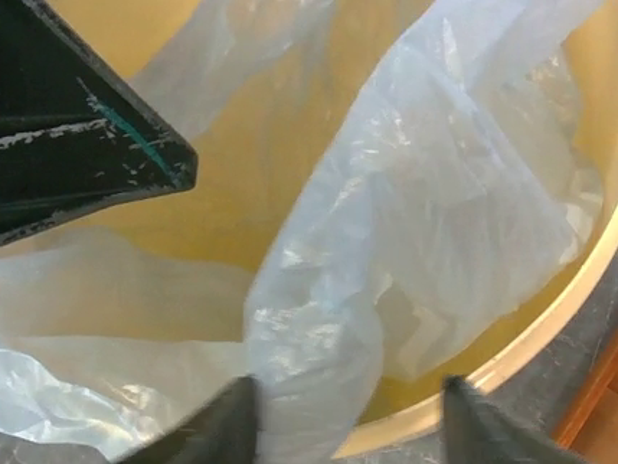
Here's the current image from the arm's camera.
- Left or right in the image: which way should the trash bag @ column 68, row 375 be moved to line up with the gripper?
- Right
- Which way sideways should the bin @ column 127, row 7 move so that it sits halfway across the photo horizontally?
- Right
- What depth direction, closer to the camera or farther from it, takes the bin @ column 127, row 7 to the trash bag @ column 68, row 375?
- Closer
